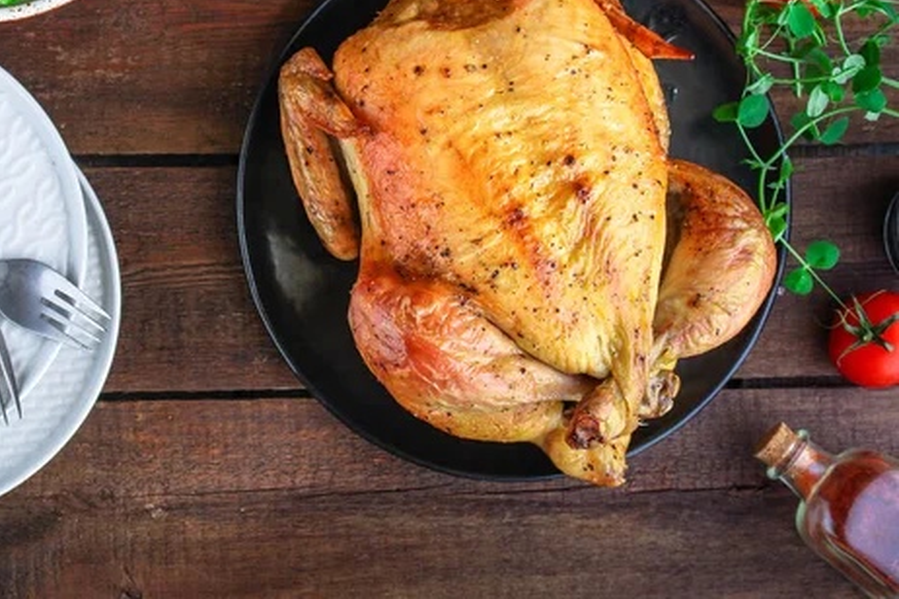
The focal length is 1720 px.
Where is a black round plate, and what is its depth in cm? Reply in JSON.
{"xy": [327, 281], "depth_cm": 81.4}
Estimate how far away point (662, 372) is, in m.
0.762
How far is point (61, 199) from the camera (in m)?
0.750
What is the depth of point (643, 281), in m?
0.730
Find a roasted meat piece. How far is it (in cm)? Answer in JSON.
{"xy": [520, 212], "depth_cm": 71.7}
